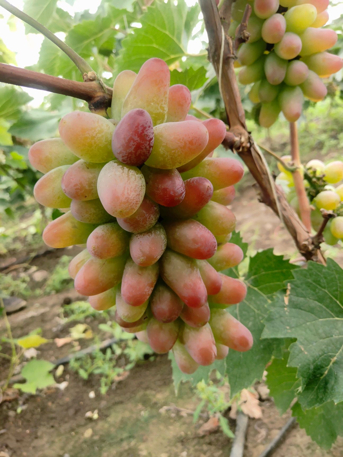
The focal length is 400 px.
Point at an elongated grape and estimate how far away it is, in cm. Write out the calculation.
Position in the image: (150, 90)
Edge pixels: (153, 124), (157, 58)
Size in the image = √((157 − 153)² + (124 − 58)²) = 66 px
Physical size ≈ 3.6 cm
Depth = focal length × physical size ÷ size in the image = 400 × 3.6 ÷ 66 = 21.8 cm
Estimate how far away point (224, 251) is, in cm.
27.4
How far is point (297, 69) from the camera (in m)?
0.32
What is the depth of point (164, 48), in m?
0.37
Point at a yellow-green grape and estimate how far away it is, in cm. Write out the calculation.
Position in the image: (300, 18)
Edge pixels: (285, 28), (315, 8)
Size in the image = √((315 − 285)² + (28 − 8)²) = 36 px
Physical size ≈ 2.7 cm
Depth = focal length × physical size ÷ size in the image = 400 × 2.7 ÷ 36 = 30.0 cm
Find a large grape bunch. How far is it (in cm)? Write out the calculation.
Position in the image: (150, 216)
Edge pixels: (116, 79), (195, 369)
Size in the image = √((195 − 116)² + (369 − 79)²) = 301 px
Physical size ≈ 17.5 cm
Depth = focal length × physical size ÷ size in the image = 400 × 17.5 ÷ 301 = 23.3 cm
